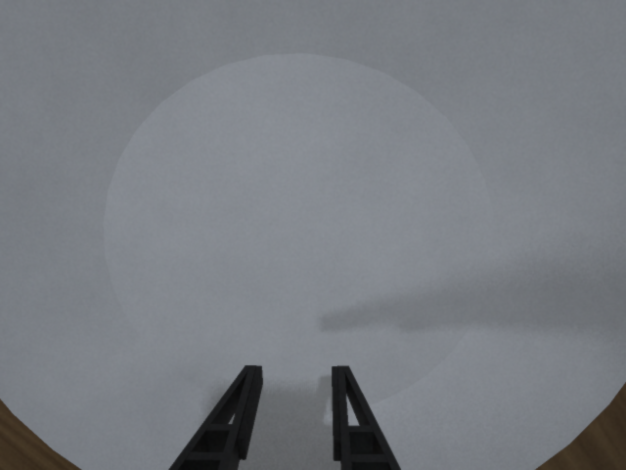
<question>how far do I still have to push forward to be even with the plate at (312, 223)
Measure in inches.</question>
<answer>~0.9 inches</answer>
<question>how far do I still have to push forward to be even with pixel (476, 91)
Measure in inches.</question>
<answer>~0.7 inches</answer>
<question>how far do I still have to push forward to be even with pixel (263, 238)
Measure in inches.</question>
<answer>~0.9 inches</answer>
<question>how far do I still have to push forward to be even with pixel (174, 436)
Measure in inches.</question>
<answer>~0.8 inches</answer>
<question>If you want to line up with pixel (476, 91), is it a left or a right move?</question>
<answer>right</answer>
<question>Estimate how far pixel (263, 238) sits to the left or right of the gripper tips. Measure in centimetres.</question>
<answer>1.3 centimetres to the left</answer>
